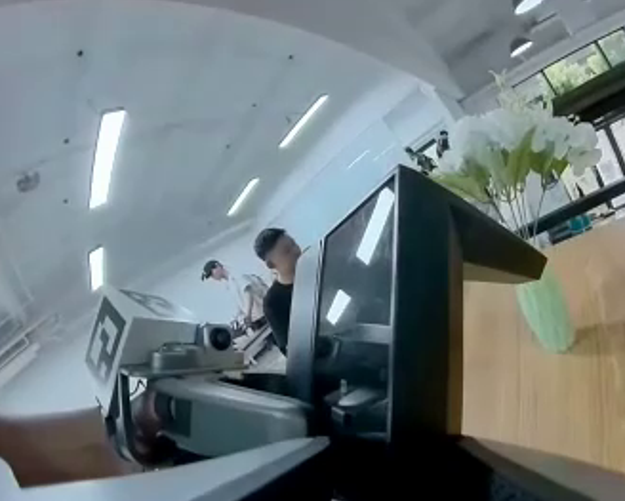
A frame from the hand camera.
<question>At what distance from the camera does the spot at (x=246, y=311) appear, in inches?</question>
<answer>133.6 inches.</answer>
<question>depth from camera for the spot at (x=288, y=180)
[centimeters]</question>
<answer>623.5 centimeters.</answer>
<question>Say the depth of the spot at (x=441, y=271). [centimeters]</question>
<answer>9.4 centimeters.</answer>
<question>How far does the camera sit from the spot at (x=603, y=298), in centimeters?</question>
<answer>25.9 centimeters.</answer>
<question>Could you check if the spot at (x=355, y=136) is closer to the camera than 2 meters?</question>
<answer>No.</answer>
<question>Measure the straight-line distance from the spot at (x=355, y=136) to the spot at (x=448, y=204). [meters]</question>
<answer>5.635 meters.</answer>
